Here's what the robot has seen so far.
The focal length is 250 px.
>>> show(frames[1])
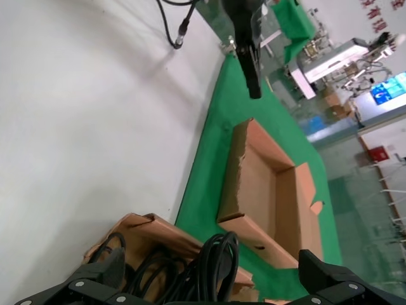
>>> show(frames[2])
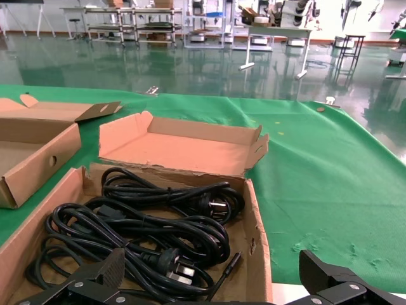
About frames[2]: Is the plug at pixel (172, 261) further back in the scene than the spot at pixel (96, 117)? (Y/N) N
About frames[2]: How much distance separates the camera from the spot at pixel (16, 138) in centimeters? Estimated at 53.8 centimeters.
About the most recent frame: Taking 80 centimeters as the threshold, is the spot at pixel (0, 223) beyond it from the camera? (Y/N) N
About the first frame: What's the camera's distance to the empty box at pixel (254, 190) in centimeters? I'd say 55.9 centimeters.
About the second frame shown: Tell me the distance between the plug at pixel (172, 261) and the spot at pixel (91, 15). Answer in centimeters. It's about 536.9 centimeters.
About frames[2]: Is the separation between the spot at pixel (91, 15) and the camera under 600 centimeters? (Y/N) Y
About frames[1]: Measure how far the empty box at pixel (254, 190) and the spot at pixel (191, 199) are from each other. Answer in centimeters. About 21.0 centimeters, straight-line.
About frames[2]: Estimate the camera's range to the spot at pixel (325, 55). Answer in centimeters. 410.3 centimeters.
